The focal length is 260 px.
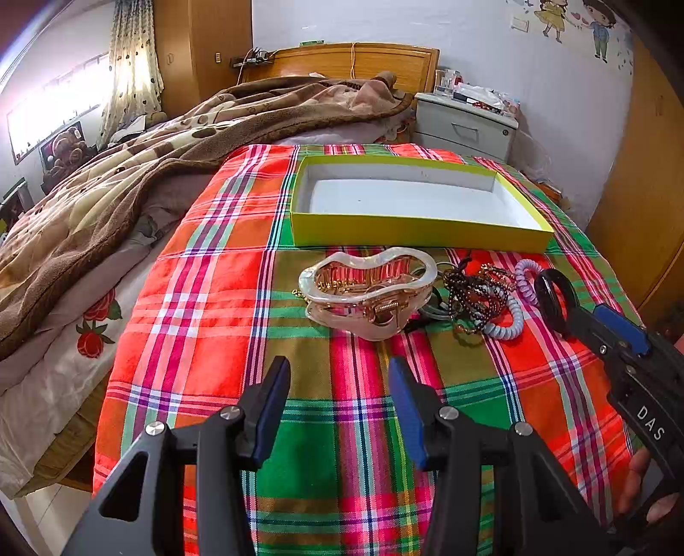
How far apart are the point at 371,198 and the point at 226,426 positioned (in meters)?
0.272

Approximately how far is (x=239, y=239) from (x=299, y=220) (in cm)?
6.9

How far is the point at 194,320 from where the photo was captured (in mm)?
171

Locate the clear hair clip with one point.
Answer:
[368, 291]

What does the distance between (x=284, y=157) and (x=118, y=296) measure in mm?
362

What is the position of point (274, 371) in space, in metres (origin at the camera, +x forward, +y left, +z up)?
(0.105, 0.027, -0.033)

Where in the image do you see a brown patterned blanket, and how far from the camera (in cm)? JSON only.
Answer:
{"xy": [141, 163], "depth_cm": 57.0}

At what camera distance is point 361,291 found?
0.158 meters

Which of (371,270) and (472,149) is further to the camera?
(472,149)

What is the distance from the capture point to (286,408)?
0.134 metres

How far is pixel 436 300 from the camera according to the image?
0.184 m

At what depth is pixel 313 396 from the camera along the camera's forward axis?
14.1cm

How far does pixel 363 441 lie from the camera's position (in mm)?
123

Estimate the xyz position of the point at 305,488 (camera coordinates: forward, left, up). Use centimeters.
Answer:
(10.5, 1.7, -9.7)

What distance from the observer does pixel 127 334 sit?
0.158m

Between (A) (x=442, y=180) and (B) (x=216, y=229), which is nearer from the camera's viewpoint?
(B) (x=216, y=229)

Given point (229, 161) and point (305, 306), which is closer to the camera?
point (305, 306)

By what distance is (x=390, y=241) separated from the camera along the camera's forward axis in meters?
0.223

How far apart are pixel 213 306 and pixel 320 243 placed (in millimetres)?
103
